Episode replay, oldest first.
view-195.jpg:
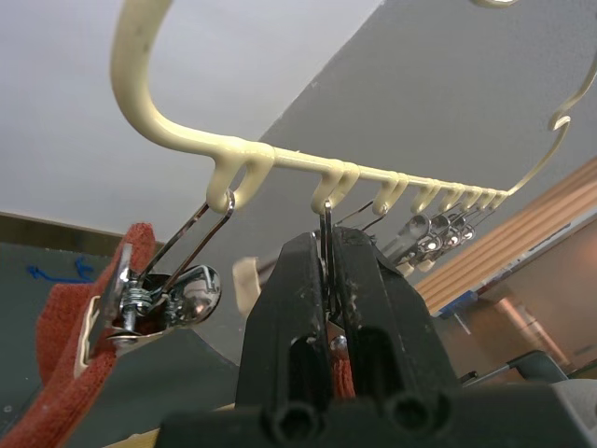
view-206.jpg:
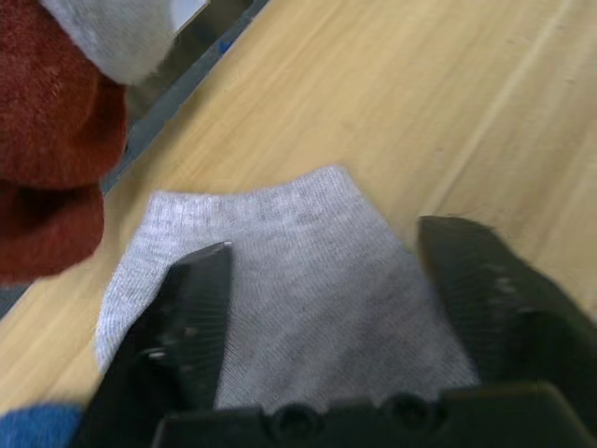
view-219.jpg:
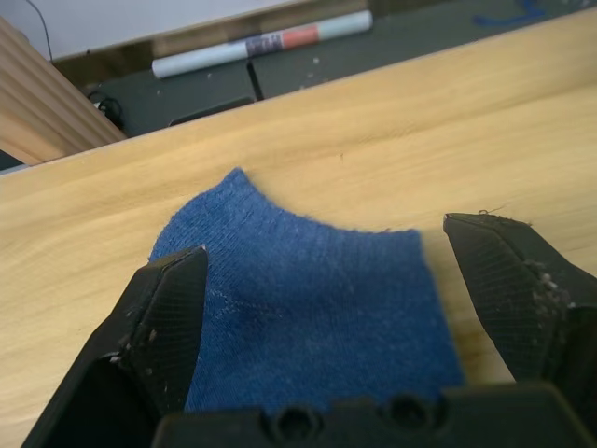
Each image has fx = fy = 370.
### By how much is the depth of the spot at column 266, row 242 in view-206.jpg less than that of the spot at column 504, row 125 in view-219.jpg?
2.4 cm

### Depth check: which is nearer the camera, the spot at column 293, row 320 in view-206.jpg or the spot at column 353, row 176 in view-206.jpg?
the spot at column 293, row 320 in view-206.jpg

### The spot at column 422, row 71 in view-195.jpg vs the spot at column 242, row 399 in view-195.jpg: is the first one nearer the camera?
no

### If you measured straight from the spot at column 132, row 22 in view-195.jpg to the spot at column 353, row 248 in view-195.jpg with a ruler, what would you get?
6.2 cm

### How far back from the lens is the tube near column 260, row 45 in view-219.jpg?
94.8 cm

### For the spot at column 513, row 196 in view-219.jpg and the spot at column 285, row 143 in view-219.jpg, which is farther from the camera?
the spot at column 285, row 143 in view-219.jpg

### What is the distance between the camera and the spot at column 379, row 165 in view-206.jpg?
11.9 cm

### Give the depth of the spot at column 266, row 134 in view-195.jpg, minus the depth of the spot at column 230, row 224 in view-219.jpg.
86.3 cm

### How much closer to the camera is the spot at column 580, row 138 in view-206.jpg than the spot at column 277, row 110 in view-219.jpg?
5.2 cm

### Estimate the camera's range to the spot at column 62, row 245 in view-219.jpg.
15.0 cm

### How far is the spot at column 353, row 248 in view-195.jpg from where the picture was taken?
8.7 cm

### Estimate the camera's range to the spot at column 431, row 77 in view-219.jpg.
15.8 cm

